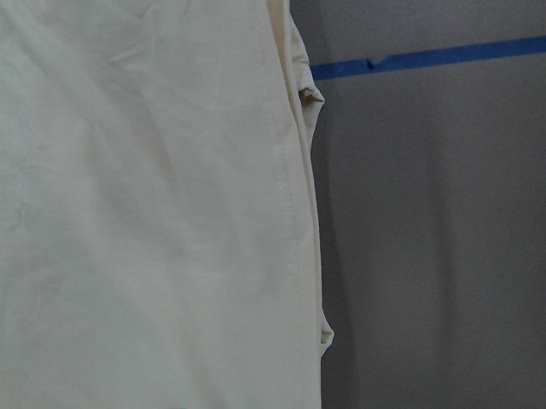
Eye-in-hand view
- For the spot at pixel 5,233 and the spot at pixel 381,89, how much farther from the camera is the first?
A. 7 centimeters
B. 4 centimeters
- B.
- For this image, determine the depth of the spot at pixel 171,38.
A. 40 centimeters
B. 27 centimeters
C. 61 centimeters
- B.
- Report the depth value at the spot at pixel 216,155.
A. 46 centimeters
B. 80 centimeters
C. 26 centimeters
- C.
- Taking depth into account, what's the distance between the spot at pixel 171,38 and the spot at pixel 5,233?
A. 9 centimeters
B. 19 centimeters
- B.
